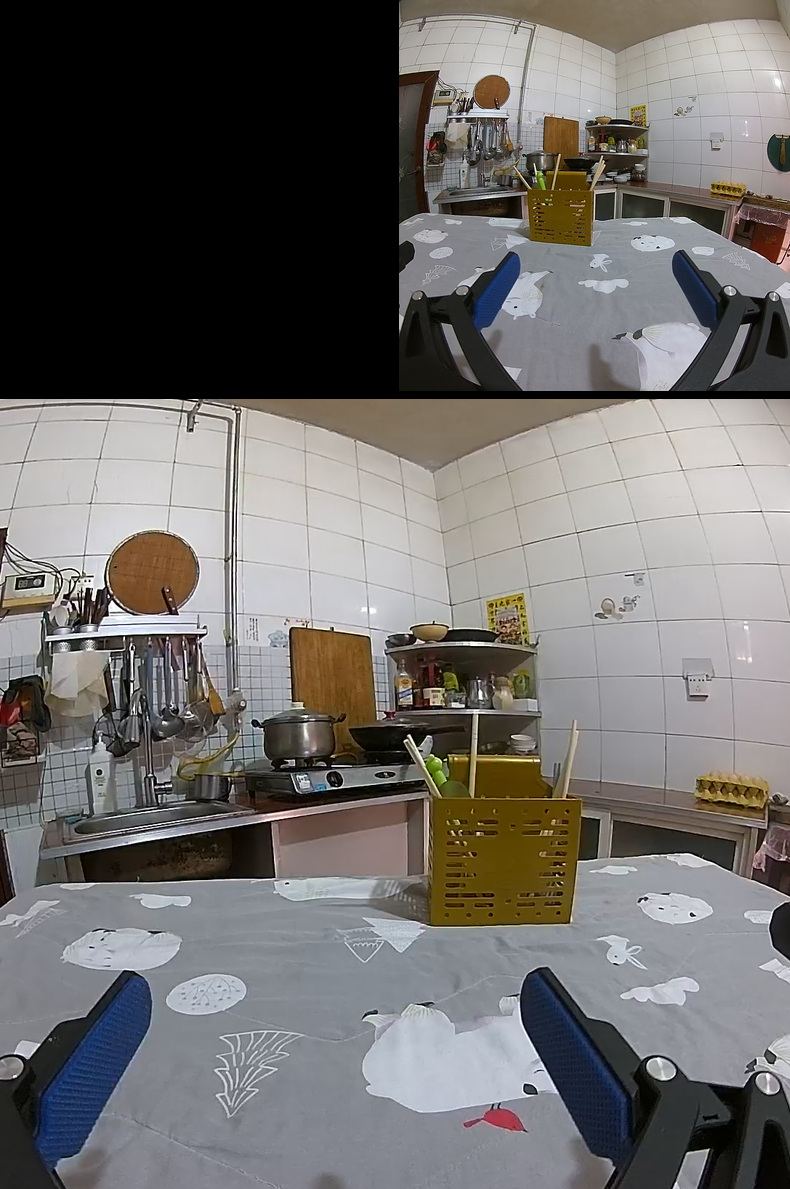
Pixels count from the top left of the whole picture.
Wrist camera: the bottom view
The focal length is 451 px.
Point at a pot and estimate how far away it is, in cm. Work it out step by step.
Pixel: (301, 735)
Edge pixels: (264, 736), (334, 728)
Size in pixels = √((334 - 264)² + (736 - 728)²) = 70 px
Actual size ≈ 24.0 cm
Distance = focal length · actual size / size in pixels = 451 · 24.0 / 70 = 154.6 cm
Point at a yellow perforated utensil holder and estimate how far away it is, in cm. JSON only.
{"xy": [504, 861], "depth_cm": 41.3}
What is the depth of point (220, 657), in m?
1.590
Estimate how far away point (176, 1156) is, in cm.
16.8
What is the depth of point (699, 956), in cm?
30.1
